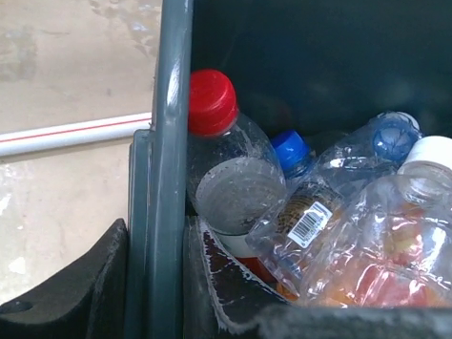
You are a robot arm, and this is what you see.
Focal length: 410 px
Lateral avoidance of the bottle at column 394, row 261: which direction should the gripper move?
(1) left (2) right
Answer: 1
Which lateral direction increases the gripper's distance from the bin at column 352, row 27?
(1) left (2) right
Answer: 1
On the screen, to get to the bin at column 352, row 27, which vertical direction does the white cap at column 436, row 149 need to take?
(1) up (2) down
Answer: 1
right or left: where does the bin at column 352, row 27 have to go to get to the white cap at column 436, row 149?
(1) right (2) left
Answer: 1
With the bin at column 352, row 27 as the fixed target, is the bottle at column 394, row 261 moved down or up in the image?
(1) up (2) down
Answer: 1
